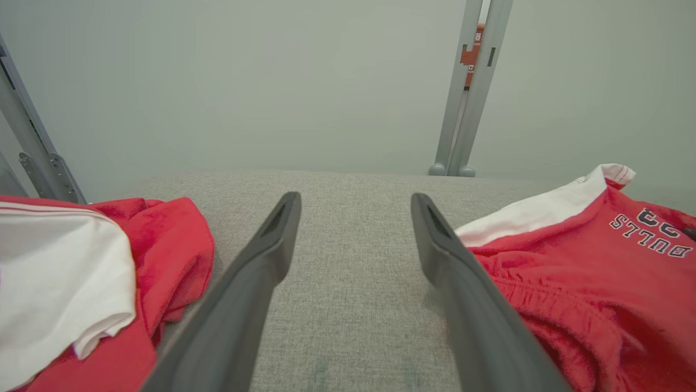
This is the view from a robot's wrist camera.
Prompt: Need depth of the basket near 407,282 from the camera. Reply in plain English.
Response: I don't see the basket anywhere in the frame.

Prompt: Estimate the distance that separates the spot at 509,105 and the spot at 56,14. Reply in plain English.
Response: ~0.953m

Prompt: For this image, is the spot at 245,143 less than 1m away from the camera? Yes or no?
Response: yes

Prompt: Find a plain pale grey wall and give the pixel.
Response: 269,78

